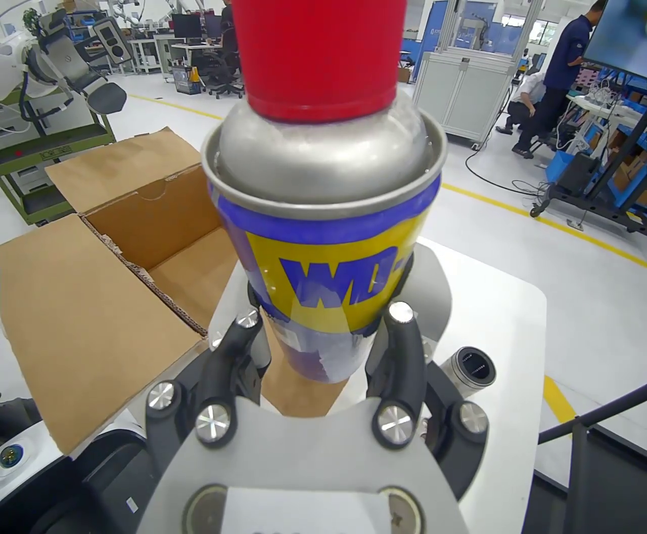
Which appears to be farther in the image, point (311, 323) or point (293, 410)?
point (293, 410)

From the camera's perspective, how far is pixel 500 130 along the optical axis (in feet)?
11.820

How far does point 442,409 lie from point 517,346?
0.448 metres

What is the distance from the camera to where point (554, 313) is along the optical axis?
1220mm

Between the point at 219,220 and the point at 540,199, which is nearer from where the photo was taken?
the point at 219,220

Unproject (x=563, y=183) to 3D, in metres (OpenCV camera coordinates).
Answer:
(2.070, -0.626, 1.822)

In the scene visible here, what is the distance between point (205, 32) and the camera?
3.830 meters

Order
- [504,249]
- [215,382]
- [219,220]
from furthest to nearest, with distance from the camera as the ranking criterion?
[504,249] > [219,220] > [215,382]

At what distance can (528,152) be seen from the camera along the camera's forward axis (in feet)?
9.389

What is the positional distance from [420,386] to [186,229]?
519mm

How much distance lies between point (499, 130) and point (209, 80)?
4.881 meters

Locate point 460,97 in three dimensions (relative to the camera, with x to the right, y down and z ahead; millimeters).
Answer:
(1730, -1920, 2704)

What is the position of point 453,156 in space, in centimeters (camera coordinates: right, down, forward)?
(159.5, -119.0, 269.1)

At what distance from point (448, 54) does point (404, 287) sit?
12.296ft

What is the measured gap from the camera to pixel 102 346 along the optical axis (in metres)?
0.197

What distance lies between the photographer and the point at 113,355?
0.631 ft

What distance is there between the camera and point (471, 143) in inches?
119.68

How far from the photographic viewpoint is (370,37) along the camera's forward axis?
0.042m

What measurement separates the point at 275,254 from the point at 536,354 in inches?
20.37

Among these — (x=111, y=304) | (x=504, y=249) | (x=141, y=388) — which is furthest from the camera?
(x=504, y=249)

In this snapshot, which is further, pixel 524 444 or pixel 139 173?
pixel 139 173

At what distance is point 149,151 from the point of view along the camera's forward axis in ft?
1.396

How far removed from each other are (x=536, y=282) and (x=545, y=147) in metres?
3.127
